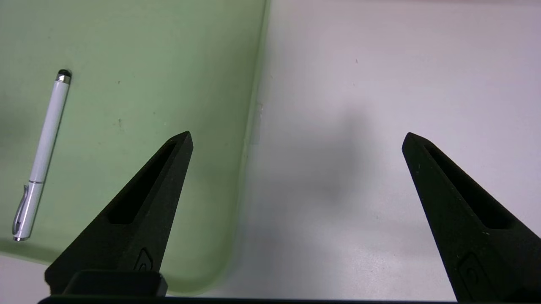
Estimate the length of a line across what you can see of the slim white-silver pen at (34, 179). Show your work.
Real span ≈ 14.0 cm
Edges: (18, 241), (64, 69)
Span in the image = √((64 − 18)² + (241 − 69)²) = 178 px
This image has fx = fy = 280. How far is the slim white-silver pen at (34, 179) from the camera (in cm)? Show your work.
Depth = focal length × real span ÷ span in the image = 280 × 14.0 ÷ 178 = 22.0 cm
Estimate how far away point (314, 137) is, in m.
0.20
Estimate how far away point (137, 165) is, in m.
0.21
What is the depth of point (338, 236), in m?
0.19
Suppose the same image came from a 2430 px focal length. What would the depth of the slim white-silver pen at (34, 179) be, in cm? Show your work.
Depth = focal length × real span ÷ span in the image = 2430 × 14.0 ÷ 178 = 191.1 cm
